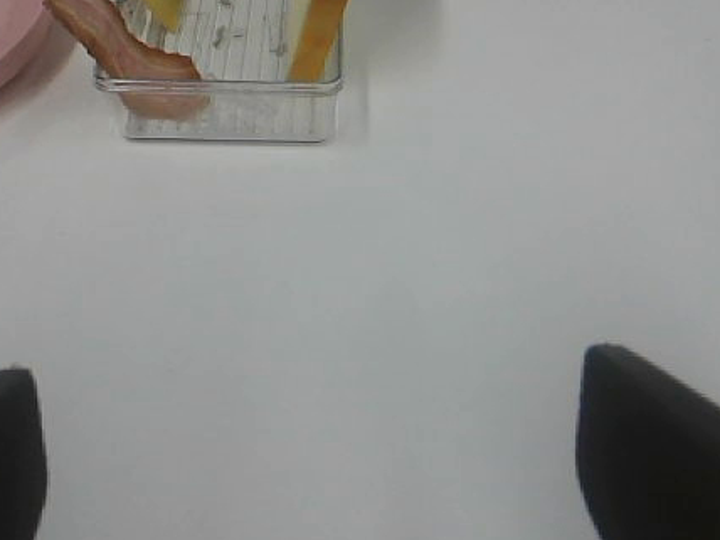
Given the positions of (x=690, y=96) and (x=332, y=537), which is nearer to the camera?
(x=332, y=537)

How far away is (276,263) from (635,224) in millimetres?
185

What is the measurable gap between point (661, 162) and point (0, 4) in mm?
414

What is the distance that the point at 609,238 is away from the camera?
0.440m

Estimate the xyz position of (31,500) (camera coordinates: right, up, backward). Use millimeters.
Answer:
(-44, -31, -113)

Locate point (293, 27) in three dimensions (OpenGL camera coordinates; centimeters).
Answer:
(-3.9, 14.2, -48.1)

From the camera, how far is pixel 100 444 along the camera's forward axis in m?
0.365

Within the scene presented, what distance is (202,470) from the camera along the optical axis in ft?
1.185

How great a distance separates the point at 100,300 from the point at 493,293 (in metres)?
0.192

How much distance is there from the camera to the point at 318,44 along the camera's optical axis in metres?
0.457

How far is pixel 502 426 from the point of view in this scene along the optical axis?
37.9 centimetres

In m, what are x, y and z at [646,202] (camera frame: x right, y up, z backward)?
(0.150, 0.036, -0.454)

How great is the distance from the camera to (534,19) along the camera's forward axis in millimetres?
537

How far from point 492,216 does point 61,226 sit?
226 millimetres

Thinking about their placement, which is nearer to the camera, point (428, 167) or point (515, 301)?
point (515, 301)

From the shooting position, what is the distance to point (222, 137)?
1.522ft

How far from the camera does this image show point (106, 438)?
14.44 inches

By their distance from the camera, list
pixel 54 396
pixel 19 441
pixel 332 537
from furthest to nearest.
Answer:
pixel 54 396 > pixel 332 537 > pixel 19 441

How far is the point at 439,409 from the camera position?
15.01 inches

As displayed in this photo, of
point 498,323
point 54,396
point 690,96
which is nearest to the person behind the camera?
point 54,396

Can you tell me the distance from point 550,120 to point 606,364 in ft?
1.286

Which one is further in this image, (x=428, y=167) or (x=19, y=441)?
(x=428, y=167)

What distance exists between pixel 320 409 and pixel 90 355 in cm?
11.1
